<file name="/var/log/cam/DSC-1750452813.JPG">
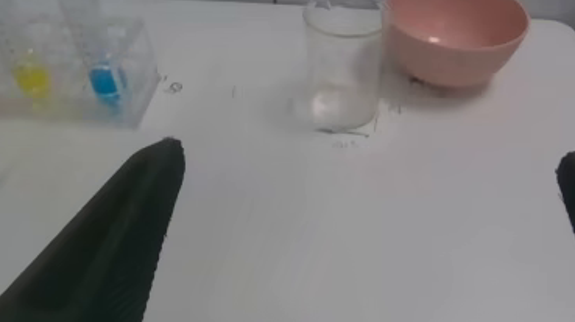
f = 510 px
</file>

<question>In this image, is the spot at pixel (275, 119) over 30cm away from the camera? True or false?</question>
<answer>true</answer>
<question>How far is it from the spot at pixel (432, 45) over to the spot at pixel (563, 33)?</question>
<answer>~25.9cm</answer>
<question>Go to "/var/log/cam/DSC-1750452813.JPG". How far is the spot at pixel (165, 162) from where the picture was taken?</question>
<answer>~11.0cm</answer>
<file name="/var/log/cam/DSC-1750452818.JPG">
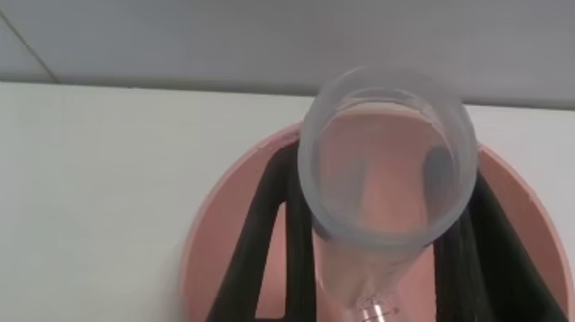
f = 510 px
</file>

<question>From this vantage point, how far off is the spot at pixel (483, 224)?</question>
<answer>~9.1cm</answer>
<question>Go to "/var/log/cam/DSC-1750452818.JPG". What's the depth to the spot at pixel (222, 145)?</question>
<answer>~30.6cm</answer>
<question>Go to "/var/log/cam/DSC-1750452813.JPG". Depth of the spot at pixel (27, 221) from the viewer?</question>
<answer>~42.9cm</answer>
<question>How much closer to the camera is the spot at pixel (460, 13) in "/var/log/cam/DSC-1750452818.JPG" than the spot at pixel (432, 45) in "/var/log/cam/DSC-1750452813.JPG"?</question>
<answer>22.6cm</answer>
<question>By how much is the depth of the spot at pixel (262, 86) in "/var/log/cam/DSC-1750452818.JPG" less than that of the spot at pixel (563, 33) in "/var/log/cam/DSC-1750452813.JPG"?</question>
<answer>29.7cm</answer>
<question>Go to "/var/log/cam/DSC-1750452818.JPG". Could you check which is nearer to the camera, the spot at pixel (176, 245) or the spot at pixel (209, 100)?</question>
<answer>the spot at pixel (176, 245)</answer>
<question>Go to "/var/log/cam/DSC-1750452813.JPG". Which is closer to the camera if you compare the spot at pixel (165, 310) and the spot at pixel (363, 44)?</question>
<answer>the spot at pixel (165, 310)</answer>
